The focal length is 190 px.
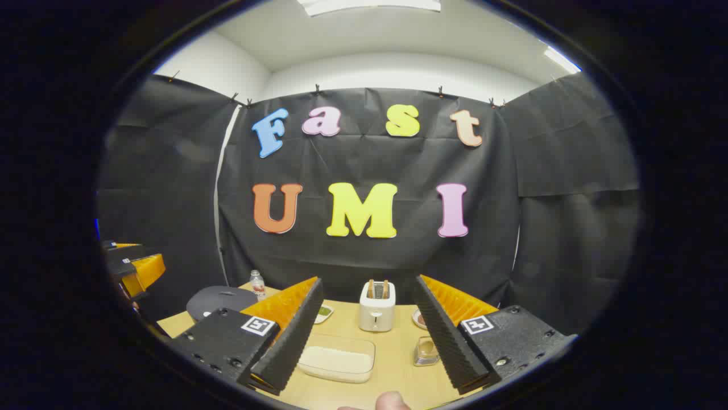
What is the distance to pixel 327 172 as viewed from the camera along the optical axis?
0.951 metres

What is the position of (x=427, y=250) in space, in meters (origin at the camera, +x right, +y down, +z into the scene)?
(0.325, 0.250, 0.895)

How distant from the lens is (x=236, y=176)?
0.846 metres

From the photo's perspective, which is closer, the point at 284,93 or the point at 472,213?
the point at 472,213

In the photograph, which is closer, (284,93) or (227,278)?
(227,278)

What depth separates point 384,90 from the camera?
100.4 centimetres

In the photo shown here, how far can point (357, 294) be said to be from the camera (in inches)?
34.80

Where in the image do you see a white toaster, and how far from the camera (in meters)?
(377, 308), 0.530 meters

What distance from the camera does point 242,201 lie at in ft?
2.828

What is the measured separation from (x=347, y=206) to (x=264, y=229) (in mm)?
484

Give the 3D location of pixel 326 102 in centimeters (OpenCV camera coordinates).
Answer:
(-25.7, -78.1, 99.3)

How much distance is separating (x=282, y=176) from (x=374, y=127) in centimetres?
61.4

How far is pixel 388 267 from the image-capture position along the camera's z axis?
89.5 centimetres

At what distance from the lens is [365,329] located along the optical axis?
525 millimetres

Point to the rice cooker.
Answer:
(219, 298)

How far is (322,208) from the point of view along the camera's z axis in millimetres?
933

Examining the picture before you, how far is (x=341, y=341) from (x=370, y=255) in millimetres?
510

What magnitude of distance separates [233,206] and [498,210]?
151.8 cm

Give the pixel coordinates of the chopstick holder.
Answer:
[425, 349]

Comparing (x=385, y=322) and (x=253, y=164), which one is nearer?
(x=385, y=322)
